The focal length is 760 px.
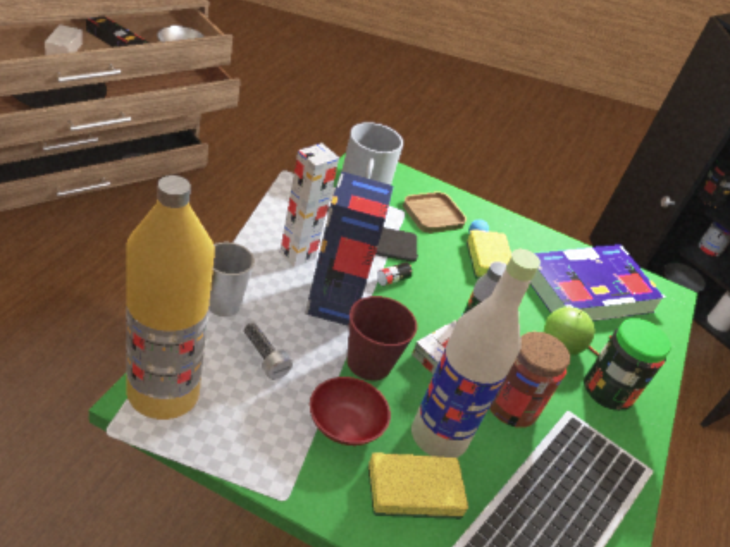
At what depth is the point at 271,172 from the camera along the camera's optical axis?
2.359 meters

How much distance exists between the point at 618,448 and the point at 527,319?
0.825 ft

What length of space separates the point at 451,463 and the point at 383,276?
1.108 feet

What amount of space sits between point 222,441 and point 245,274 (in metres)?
0.222

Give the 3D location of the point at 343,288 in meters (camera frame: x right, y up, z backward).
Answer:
(-0.029, -0.020, -1.028)

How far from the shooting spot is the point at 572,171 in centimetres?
276.8

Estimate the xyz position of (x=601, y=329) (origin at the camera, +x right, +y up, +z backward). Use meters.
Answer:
(0.369, -0.088, -1.192)

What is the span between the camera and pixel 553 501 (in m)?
0.904

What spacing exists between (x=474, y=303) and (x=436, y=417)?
231 mm

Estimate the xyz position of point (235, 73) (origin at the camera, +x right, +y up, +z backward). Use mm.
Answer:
(-471, 722, -2769)

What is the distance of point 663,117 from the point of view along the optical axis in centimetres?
214.0

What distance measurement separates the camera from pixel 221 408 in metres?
0.917

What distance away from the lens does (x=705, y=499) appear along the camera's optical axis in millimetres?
1766

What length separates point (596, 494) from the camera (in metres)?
0.927

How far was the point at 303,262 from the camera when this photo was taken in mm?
1147

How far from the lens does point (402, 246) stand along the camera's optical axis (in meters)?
1.222

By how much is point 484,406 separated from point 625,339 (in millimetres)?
248
